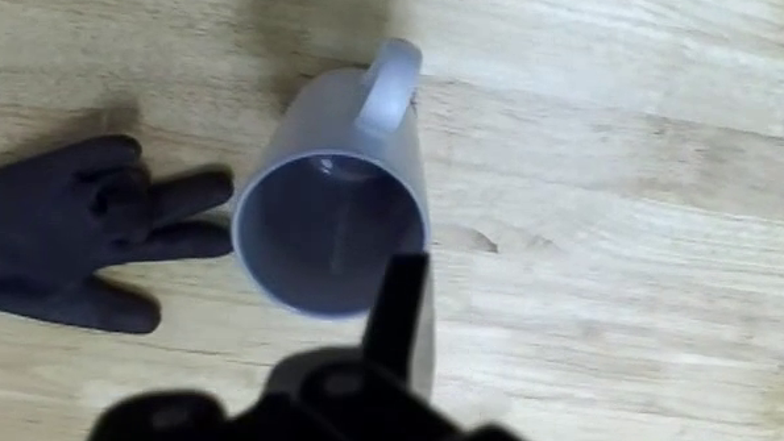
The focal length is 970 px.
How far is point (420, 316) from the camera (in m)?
0.137
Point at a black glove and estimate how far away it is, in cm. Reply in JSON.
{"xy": [63, 213], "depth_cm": 52.0}
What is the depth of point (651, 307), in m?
0.597
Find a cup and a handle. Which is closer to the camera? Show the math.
Cup: pixel (332, 207), depth ≈ 50.8 cm
Handle: pixel (390, 75), depth ≈ 41.4 cm
Depths: 41.4 < 50.8
Answer: handle
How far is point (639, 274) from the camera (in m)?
0.585
